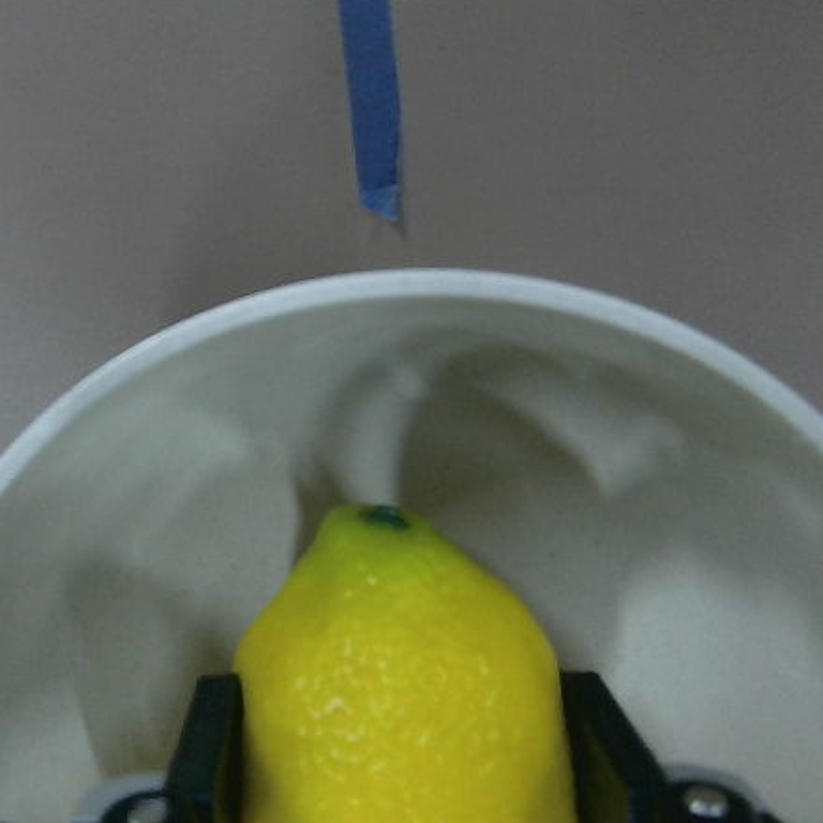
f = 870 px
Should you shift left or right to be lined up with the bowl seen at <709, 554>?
Right.
